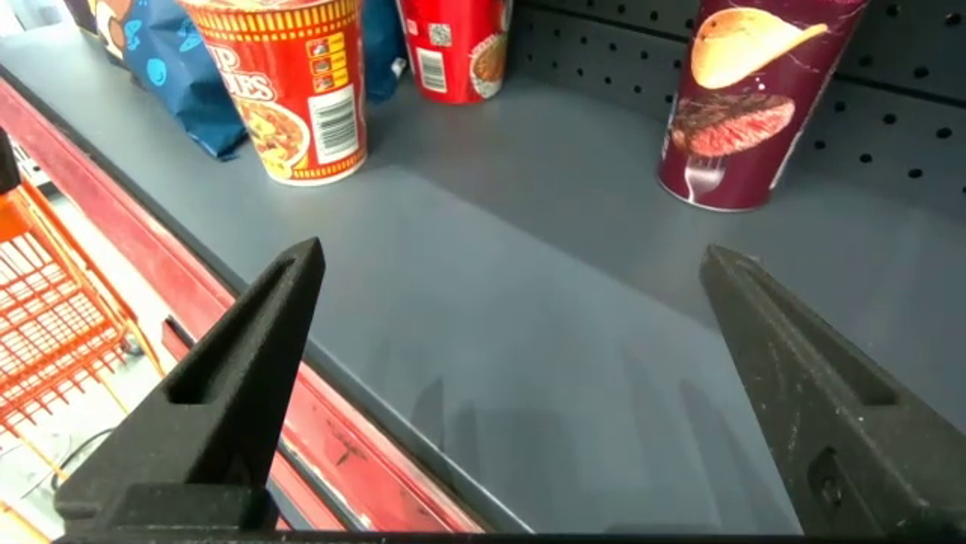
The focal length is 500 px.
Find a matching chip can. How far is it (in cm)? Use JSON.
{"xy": [766, 47], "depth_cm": 21.9}
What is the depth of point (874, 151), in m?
0.29
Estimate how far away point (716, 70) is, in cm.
23.5
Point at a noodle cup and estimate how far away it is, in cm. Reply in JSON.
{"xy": [283, 43], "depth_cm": 22.5}
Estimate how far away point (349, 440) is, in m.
0.20
